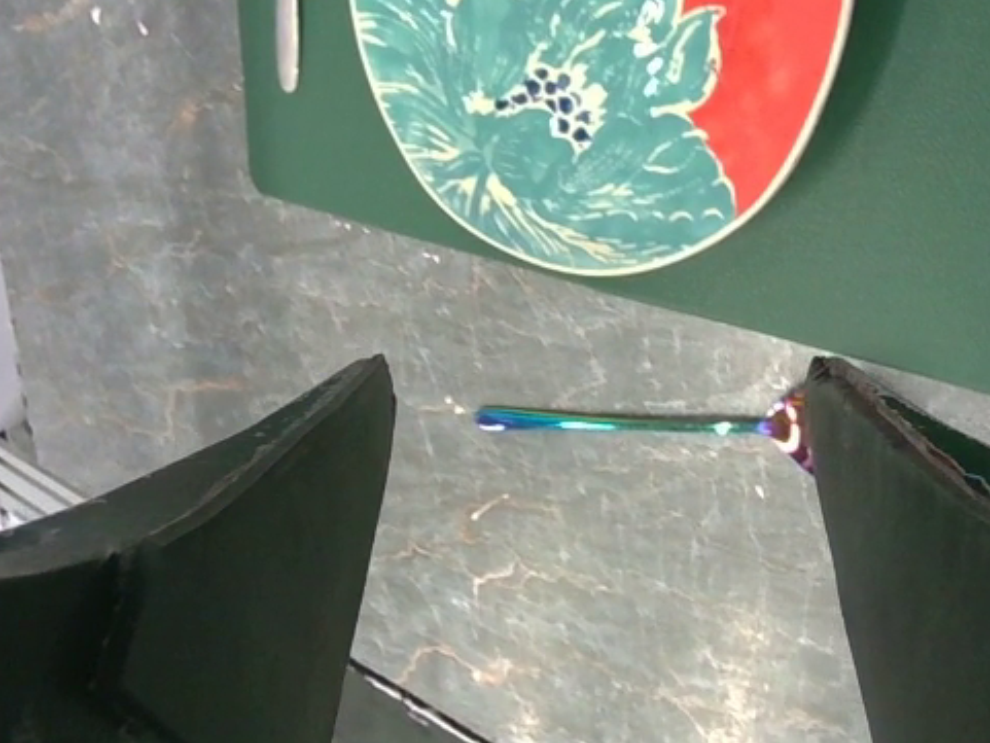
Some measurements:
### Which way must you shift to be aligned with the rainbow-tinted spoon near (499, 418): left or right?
left

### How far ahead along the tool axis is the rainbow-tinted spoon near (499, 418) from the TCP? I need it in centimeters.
14.0 cm

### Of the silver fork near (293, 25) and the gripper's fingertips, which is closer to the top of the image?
the silver fork near (293, 25)

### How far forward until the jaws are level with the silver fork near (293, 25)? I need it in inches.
11.5 in

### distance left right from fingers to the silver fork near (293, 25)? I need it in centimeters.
15.4 cm to the left

